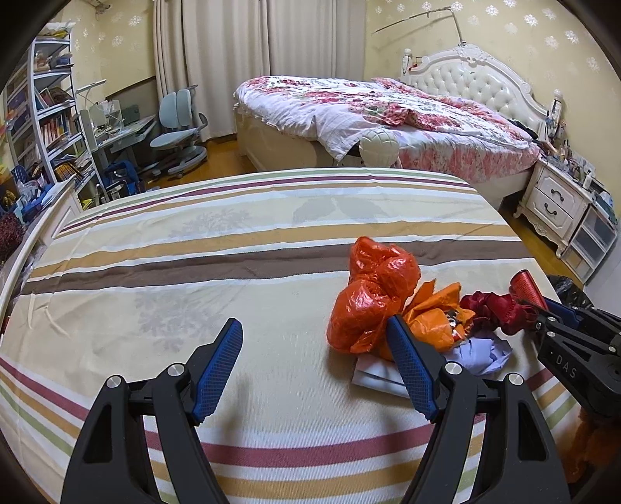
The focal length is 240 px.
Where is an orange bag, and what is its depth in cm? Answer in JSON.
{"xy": [384, 273], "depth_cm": 12.2}
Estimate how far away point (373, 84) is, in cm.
179.9
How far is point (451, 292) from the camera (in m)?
0.13
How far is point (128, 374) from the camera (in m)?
0.12
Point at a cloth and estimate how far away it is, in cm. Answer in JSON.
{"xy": [141, 280], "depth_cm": 17.7}
